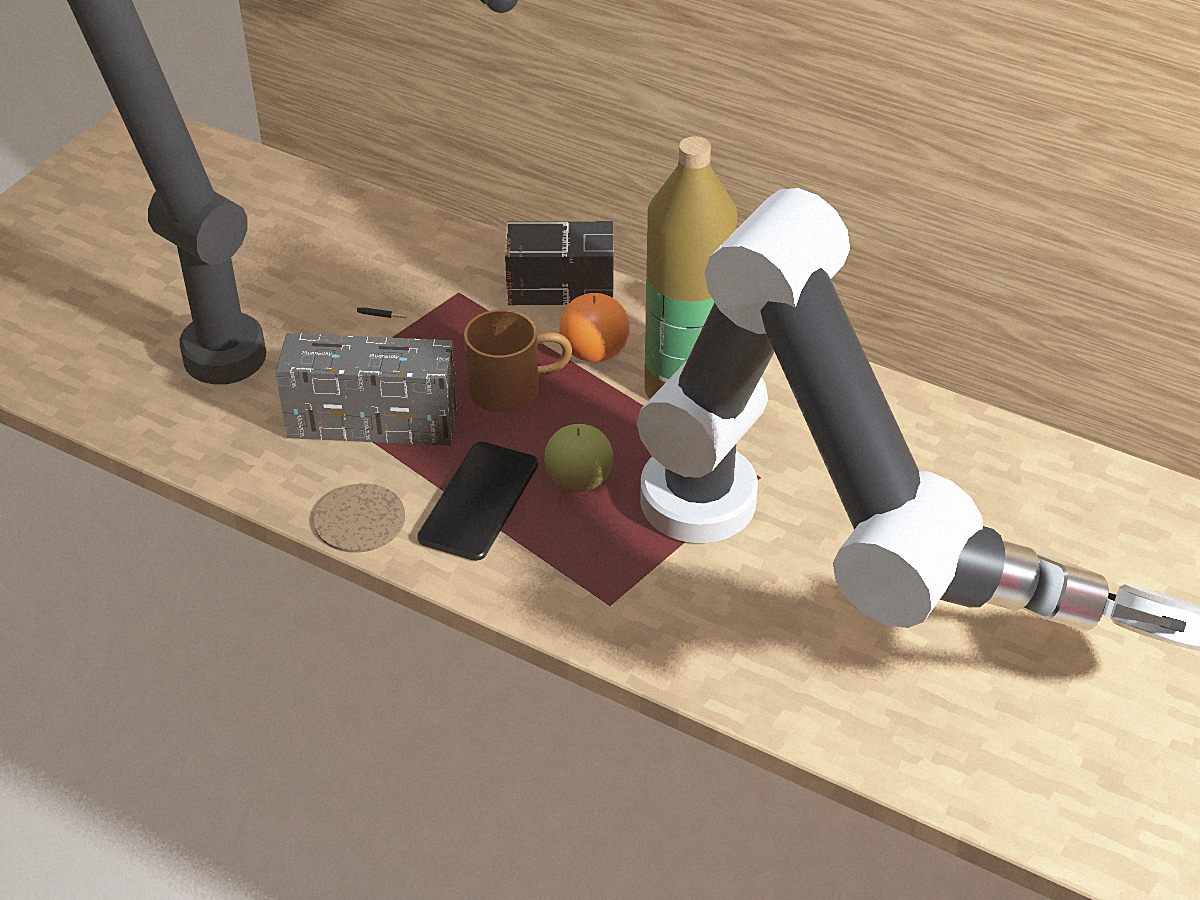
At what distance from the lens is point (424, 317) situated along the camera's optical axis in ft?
6.690

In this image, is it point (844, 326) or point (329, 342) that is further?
point (329, 342)

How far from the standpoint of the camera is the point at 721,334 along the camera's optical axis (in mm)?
1618

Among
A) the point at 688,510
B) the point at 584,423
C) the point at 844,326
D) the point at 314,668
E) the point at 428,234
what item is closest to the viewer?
the point at 844,326

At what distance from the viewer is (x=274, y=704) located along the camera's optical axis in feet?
8.400

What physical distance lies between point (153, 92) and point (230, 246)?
0.685 ft

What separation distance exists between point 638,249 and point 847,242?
857mm

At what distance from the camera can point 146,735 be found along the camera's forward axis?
2523 mm

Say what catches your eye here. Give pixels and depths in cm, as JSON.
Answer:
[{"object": "box", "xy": [558, 261], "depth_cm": 201.0}]

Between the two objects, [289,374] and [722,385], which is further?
[289,374]

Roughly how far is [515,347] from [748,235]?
0.486 meters

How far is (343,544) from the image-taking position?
1.794m

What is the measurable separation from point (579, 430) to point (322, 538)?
0.899 ft

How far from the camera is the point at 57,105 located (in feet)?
11.819

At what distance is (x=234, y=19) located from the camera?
382.4cm

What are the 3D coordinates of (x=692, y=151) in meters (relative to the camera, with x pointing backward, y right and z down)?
(-1.734, 0.088, -0.282)

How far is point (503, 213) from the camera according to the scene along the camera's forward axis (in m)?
2.499

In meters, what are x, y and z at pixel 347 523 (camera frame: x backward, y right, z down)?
(-1.814, -0.250, 0.073)
